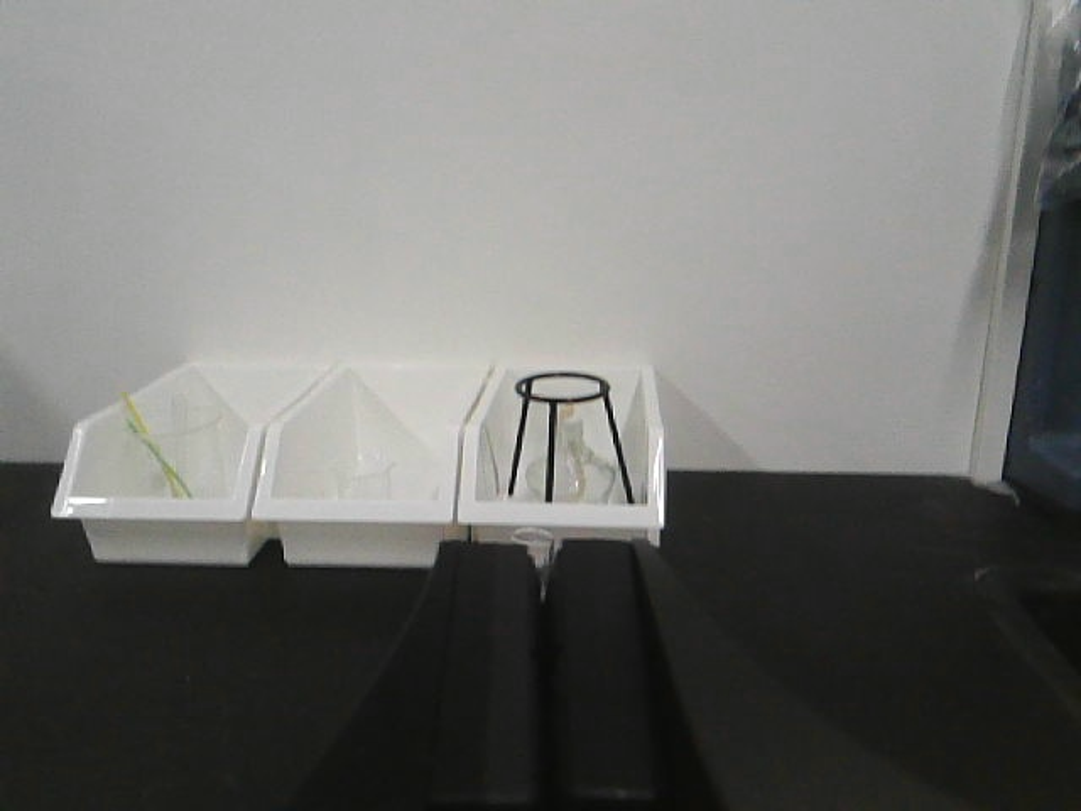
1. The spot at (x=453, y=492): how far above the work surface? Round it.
7cm.
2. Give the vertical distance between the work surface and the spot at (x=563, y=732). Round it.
29cm.
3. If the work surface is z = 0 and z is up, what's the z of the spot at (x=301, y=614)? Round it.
0cm.
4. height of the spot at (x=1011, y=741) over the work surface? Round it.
0cm.
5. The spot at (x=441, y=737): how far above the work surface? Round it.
29cm.
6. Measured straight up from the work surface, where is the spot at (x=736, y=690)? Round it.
29cm.
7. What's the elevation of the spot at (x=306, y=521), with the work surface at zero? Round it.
5cm.
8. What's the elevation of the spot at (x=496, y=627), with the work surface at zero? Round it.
29cm.
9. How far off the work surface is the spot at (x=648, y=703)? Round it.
28cm.
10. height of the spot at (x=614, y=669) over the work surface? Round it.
28cm.
